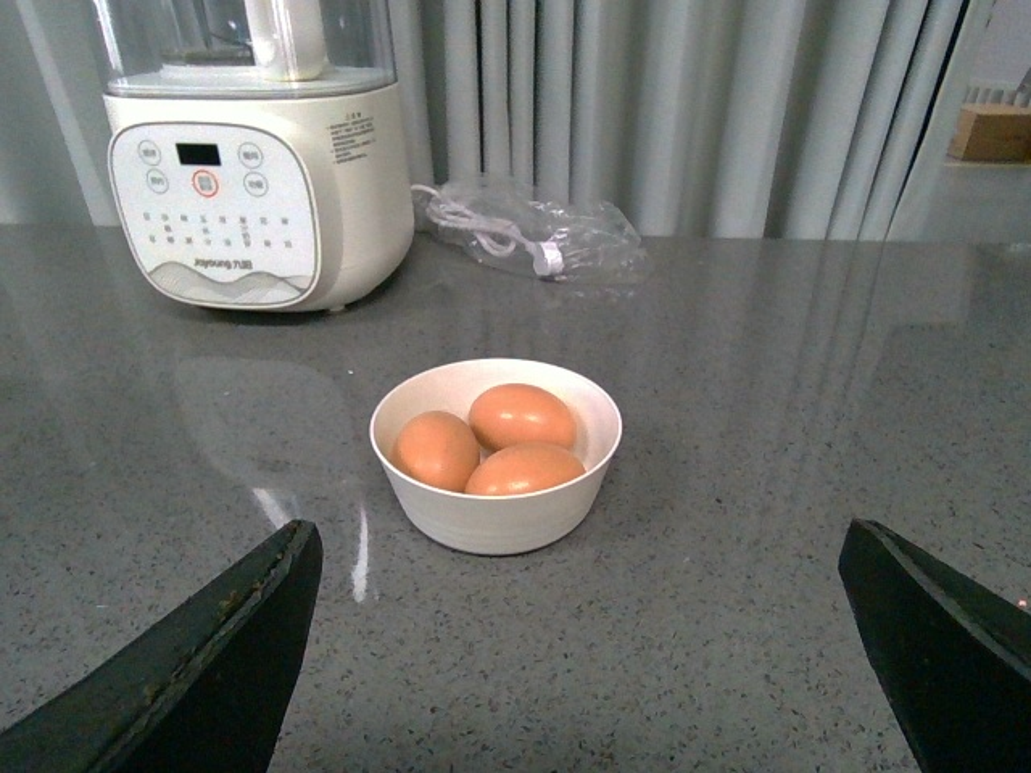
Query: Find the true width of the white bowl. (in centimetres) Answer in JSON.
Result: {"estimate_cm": 10.8}
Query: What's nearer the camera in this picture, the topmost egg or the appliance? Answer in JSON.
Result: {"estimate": "topmost egg"}
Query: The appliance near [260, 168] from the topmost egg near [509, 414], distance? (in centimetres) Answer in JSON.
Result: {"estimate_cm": 25.7}
